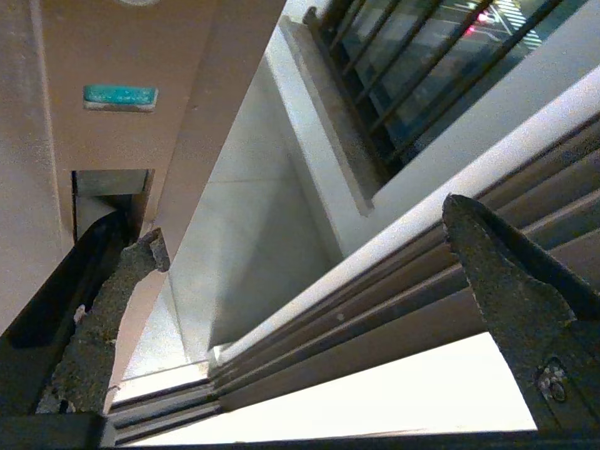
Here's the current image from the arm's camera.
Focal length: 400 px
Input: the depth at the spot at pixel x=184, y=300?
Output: 1.21 m
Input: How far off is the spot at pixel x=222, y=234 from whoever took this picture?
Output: 1.35 m
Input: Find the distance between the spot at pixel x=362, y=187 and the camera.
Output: 1.27 m
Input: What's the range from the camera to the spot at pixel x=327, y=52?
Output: 1.45 m
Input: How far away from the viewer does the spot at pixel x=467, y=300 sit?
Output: 0.40 m
